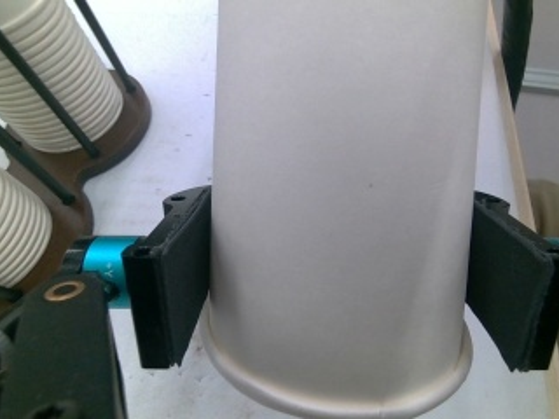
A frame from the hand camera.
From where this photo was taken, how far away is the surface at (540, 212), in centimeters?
30.7 cm or so.
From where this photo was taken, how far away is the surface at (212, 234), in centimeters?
9.2 cm or so.
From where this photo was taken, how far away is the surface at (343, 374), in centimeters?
7.5 cm or so.
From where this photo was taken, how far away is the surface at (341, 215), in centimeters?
7.1 cm or so.
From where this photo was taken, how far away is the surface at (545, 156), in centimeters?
86.4 cm or so.
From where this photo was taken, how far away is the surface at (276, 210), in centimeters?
7.4 cm or so.
